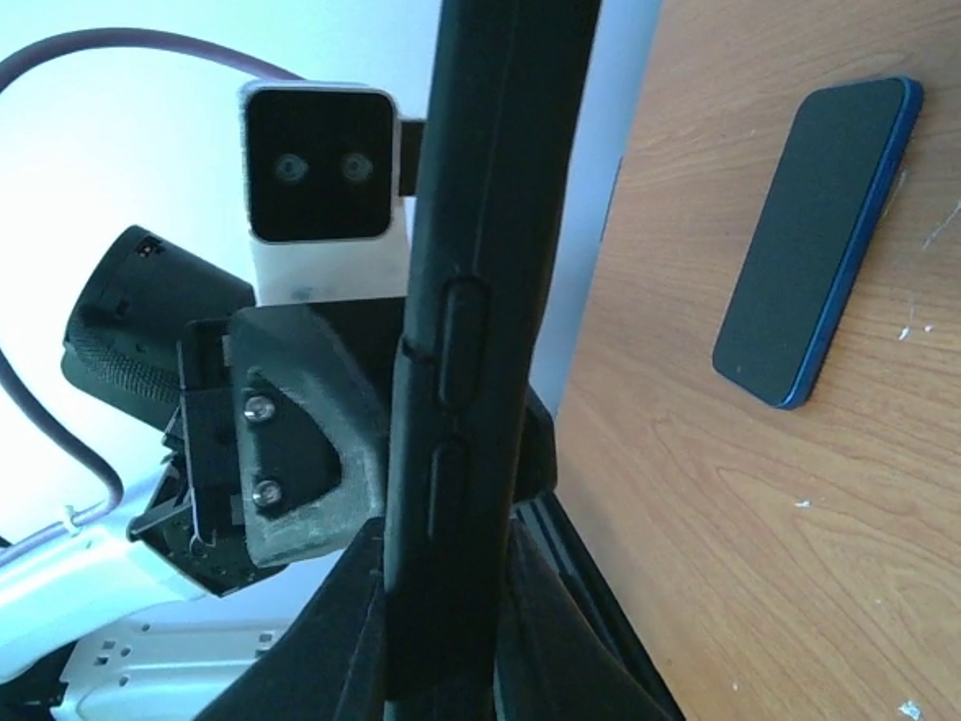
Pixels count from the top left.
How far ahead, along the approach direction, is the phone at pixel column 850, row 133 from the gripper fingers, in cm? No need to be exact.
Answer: Ignoring sideways offset, the phone at pixel column 850, row 133 is ahead of the fingertips along the tool axis by 21 cm.
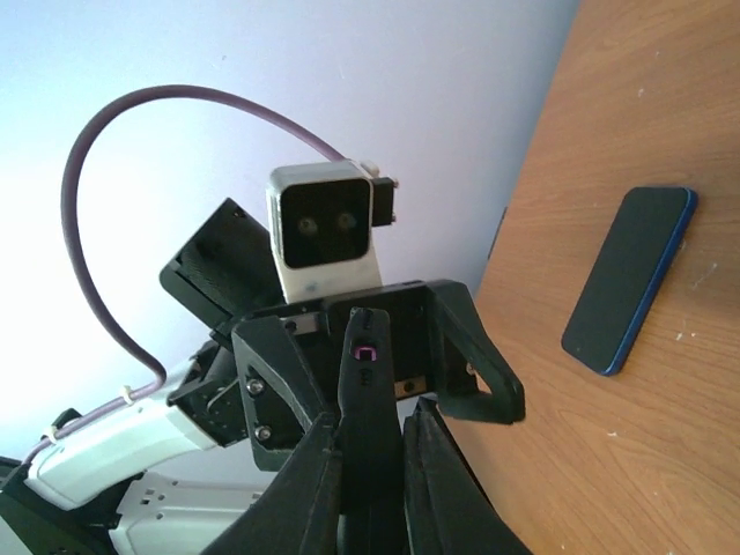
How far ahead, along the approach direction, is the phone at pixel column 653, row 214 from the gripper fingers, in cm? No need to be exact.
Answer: Ignoring sideways offset, the phone at pixel column 653, row 214 is ahead of the fingertips along the tool axis by 25 cm.
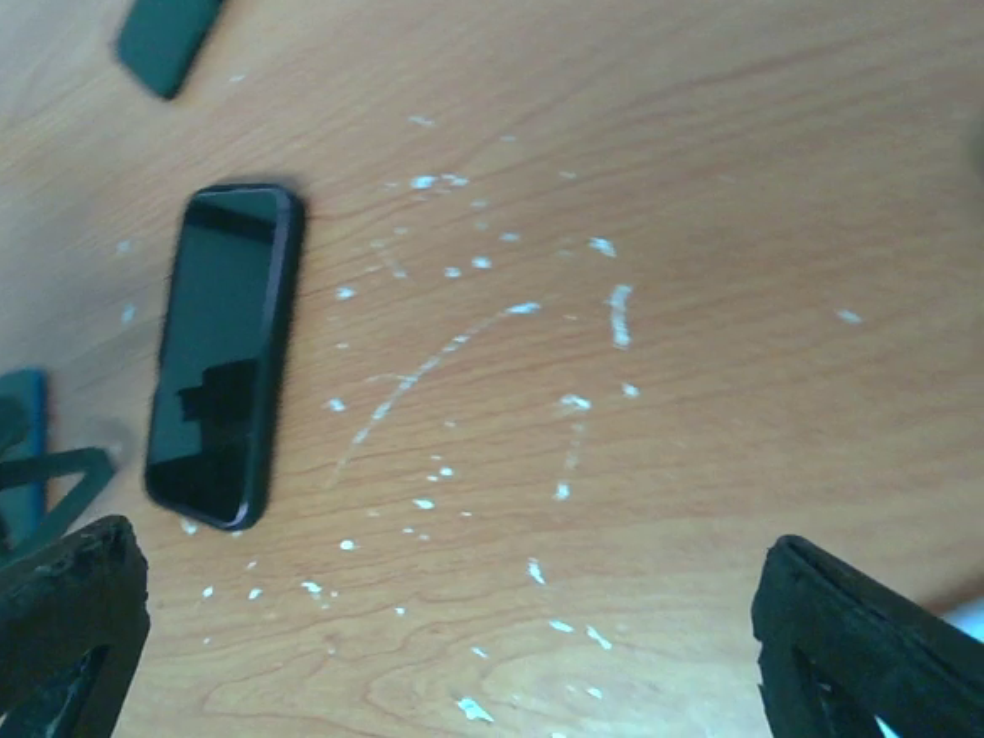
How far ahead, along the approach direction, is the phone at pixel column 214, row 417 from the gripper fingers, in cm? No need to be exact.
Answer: Ignoring sideways offset, the phone at pixel column 214, row 417 is ahead of the fingertips along the tool axis by 17 cm.
